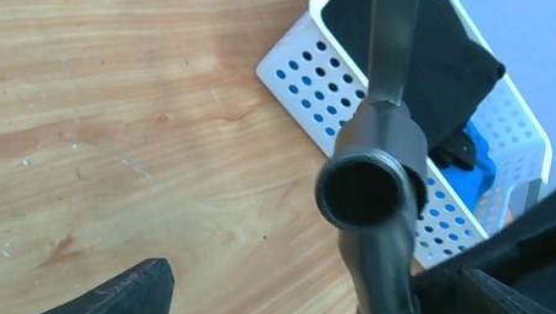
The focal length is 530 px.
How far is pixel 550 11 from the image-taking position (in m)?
0.625

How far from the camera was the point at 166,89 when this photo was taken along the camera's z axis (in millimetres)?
370

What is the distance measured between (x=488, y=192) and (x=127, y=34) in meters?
0.385

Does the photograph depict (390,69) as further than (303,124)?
No

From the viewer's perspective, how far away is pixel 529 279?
0.467 feet

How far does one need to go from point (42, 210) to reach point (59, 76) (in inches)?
3.28

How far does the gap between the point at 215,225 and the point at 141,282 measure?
231 mm

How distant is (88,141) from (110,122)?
0.020 meters

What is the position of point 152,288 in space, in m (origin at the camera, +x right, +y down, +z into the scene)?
(-0.032, 0.034, 0.135)

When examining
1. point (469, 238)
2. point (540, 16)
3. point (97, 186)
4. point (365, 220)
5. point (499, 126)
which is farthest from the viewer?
point (540, 16)

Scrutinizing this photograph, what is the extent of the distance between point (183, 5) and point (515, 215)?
1.179 feet

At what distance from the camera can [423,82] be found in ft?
1.463

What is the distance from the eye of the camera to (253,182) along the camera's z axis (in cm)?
39.0

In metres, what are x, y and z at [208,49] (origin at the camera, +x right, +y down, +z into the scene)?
(-0.051, -0.079, 0.407)

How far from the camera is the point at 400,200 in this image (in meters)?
0.115

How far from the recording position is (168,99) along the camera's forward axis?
1.209 feet

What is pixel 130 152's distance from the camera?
0.336 metres

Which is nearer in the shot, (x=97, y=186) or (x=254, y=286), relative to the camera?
(x=97, y=186)

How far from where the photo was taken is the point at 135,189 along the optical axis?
32.9cm

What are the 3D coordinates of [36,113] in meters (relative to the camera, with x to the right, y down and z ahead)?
(-0.135, -0.024, 0.308)

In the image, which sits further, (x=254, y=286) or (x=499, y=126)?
(x=499, y=126)

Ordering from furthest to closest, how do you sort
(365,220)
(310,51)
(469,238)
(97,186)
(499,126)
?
(499,126)
(469,238)
(310,51)
(97,186)
(365,220)

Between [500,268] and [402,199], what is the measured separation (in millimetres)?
63
